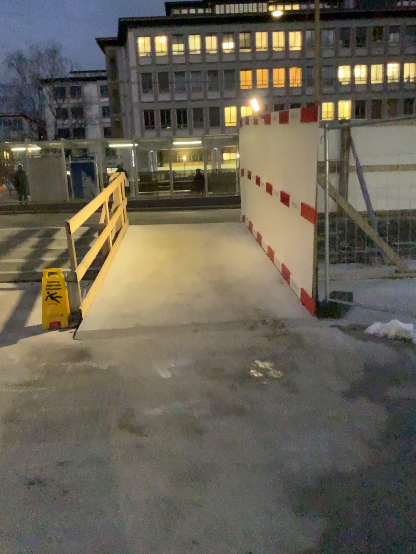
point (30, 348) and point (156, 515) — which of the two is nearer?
point (156, 515)

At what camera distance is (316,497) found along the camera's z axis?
2.13 metres

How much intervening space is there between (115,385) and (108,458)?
91 centimetres

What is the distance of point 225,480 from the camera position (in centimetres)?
228

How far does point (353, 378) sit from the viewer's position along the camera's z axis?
10.9ft

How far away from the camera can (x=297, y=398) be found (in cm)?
309

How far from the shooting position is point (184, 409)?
9.87ft

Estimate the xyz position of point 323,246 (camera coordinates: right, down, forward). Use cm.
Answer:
(121, -25, 481)

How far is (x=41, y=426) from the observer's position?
2.85 metres

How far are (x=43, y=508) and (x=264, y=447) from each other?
45.6 inches

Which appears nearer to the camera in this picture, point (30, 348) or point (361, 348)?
point (361, 348)

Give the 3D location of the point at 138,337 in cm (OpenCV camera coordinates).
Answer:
(-65, 63, 434)

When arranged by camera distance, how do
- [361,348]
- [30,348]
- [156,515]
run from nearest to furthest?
[156,515] < [361,348] < [30,348]

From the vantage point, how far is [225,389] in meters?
3.26

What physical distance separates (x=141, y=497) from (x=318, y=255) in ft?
10.8

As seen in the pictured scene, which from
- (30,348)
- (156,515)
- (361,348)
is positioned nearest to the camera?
(156,515)

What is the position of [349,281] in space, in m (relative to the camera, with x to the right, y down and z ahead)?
(1.52, 0.11, 4.93)

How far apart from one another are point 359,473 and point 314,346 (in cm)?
173

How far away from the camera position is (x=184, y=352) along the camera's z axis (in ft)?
13.0

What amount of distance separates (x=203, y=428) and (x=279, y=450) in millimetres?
488

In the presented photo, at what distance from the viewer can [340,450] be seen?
2.49 meters

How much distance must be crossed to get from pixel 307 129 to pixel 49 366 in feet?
10.8
